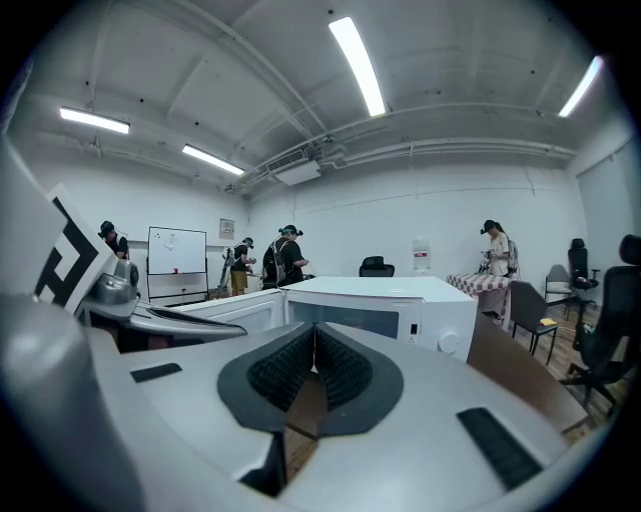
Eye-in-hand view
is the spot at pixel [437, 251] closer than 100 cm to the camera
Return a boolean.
false

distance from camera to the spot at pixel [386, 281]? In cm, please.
45.0 cm, roughly.

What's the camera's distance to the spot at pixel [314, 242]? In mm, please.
Roughly 3189 mm from the viewpoint.

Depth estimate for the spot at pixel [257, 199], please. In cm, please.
Around 419.6 cm.

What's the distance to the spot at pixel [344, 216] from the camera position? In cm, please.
290.0 cm.

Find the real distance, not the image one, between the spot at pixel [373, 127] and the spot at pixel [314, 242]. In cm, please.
About 246.0 cm, straight-line.

